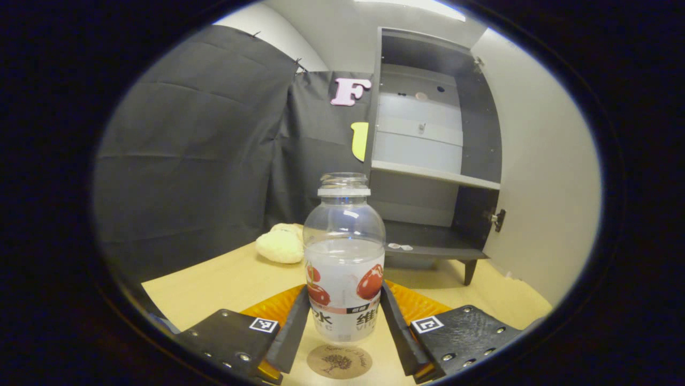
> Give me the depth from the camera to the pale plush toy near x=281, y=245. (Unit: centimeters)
About 49.5cm
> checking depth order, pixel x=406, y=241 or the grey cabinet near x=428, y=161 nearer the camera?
Pixel x=406, y=241
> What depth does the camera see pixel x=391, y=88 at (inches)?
About 25.0in
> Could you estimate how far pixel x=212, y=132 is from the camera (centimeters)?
About 70.0cm
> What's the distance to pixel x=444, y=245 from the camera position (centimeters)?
About 42.4cm
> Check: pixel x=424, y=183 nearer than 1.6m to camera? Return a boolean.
True
